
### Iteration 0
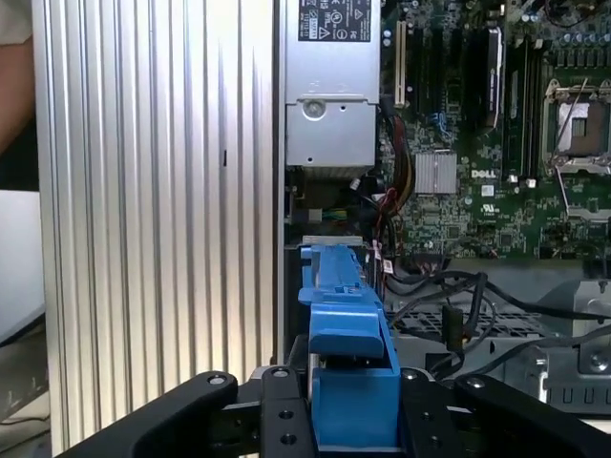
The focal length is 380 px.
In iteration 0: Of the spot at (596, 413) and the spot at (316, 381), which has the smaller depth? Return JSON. {"result": "spot at (316, 381)"}

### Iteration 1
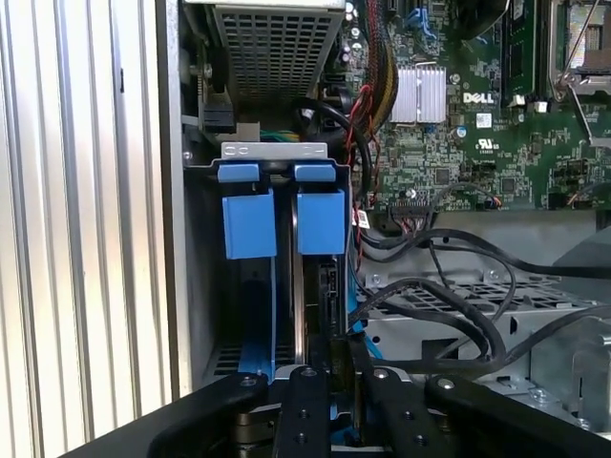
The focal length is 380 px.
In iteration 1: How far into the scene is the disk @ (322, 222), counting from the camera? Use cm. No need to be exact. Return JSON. {"result_cm": 16}
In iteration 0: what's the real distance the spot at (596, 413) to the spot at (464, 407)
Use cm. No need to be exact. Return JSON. {"result_cm": 34}
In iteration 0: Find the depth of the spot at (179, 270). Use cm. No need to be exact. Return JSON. {"result_cm": 43}
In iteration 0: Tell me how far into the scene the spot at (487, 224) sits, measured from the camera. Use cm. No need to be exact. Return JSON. {"result_cm": 42}
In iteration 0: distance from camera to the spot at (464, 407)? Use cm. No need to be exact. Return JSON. {"result_cm": 11}
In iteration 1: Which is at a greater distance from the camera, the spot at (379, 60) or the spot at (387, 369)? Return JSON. {"result": "spot at (379, 60)"}
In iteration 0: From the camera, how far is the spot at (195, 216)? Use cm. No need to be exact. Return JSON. {"result_cm": 43}
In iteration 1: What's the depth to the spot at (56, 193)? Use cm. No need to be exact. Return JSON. {"result_cm": 29}
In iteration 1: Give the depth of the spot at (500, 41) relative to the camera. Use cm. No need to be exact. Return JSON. {"result_cm": 31}
